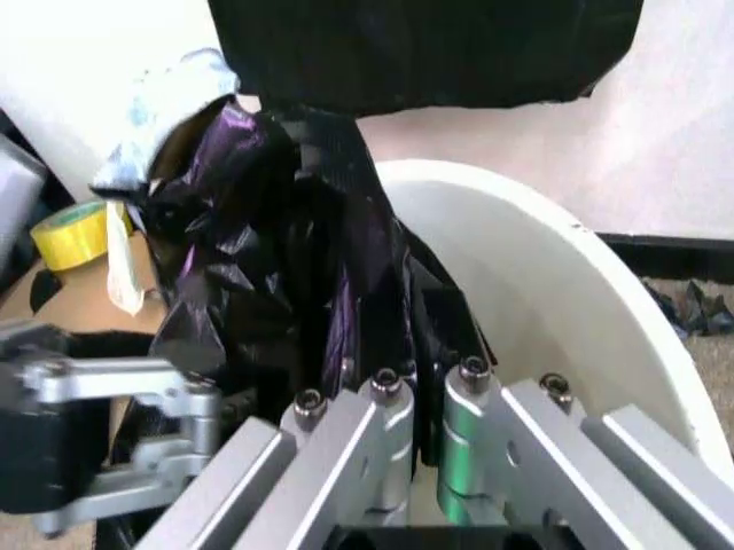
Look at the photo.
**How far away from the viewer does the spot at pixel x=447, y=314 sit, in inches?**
From the lens, the spot at pixel x=447, y=314 is about 4.2 inches away.

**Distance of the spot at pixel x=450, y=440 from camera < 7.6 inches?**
Yes.

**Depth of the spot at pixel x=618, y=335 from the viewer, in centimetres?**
The distance between the lens and the spot at pixel x=618, y=335 is 19.0 centimetres.

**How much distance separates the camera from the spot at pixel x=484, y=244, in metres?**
The spot at pixel x=484, y=244 sits 0.229 metres from the camera.

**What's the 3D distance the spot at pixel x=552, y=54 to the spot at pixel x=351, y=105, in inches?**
In the real scene, the spot at pixel x=552, y=54 and the spot at pixel x=351, y=105 are separated by 6.6 inches, point to point.

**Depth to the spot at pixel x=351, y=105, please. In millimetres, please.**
Relative to the camera, the spot at pixel x=351, y=105 sits at a depth of 344 millimetres.

